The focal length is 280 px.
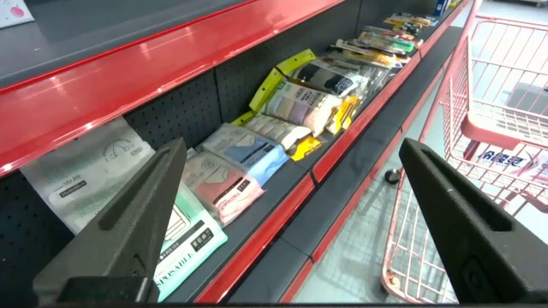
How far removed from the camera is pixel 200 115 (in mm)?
740

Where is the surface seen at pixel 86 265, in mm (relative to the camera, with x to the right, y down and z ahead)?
(-48, 28, 72)

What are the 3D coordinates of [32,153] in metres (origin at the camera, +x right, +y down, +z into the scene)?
(-0.144, -0.002, 0.169)

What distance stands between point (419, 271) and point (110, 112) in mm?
1070

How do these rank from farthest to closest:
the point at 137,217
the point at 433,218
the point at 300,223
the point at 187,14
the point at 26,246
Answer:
the point at 300,223 > the point at 26,246 > the point at 187,14 > the point at 433,218 > the point at 137,217

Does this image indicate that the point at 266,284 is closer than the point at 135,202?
No

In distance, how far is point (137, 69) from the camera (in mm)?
203

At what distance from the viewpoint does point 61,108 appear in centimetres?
17.5

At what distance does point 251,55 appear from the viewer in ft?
2.587

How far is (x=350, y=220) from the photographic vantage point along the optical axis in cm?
115.8

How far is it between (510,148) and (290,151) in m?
0.420

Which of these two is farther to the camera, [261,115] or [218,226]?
[261,115]

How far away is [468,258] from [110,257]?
0.106m

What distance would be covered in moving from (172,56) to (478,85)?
2.416 metres

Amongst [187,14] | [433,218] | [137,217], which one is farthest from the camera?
[187,14]

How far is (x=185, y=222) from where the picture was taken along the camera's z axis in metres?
0.499

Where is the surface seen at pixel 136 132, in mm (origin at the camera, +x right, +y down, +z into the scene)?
(-294, -54, 607)

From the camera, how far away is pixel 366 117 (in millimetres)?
854

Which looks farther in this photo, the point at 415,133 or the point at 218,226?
the point at 415,133

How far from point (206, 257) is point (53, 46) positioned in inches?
16.02

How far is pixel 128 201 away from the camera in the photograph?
9.5 cm

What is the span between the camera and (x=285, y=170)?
26.48 inches

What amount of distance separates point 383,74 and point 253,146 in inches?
21.85
